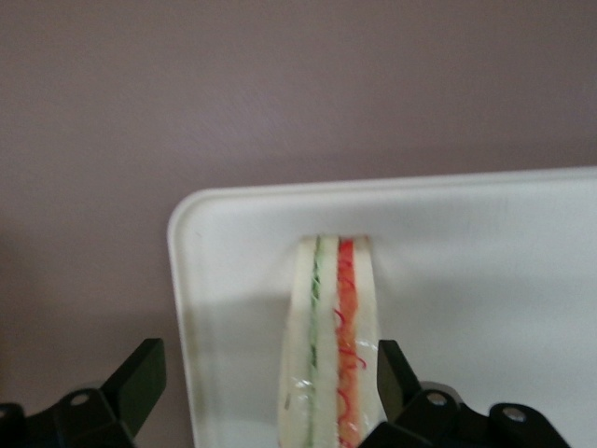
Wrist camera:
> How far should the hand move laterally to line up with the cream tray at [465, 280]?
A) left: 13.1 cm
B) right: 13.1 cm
B
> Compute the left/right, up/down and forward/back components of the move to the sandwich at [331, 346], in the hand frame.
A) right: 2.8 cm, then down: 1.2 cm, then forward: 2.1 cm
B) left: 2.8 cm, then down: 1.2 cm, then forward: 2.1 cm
A
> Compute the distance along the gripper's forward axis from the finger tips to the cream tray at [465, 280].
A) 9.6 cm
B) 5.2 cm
A
